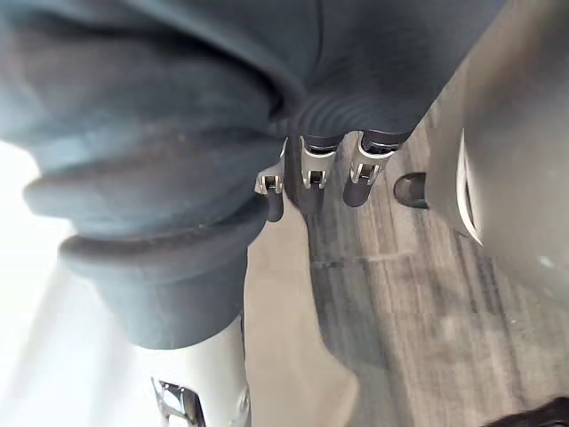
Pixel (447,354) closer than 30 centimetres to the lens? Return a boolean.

False

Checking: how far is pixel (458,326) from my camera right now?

Roughly 54.8 centimetres.

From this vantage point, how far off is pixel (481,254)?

Roughly 53.7 centimetres.

